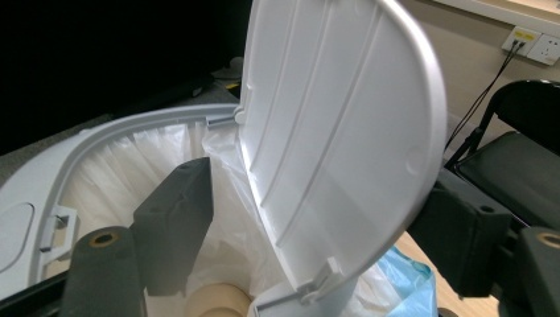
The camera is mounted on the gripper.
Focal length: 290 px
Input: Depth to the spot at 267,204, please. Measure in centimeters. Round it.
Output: 20 centimeters.
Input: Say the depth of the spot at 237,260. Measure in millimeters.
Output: 306 millimeters.
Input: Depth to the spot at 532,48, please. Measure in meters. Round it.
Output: 1.03 meters.
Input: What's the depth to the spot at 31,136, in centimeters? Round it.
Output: 131 centimeters.
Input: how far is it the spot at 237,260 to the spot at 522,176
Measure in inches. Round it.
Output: 39 inches.
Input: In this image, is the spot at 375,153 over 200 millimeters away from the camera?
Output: No.
